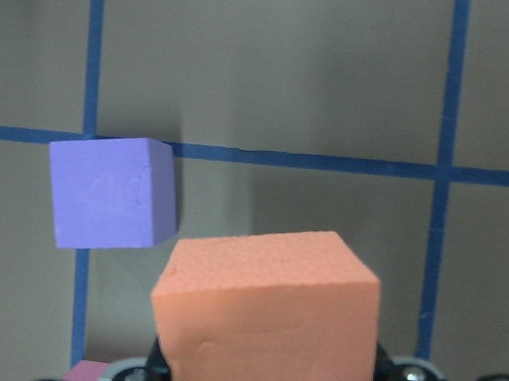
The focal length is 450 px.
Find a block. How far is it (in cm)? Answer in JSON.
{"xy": [113, 194], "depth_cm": 24.8}
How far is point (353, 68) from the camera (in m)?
0.288
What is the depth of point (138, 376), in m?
0.109
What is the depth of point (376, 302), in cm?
11.6
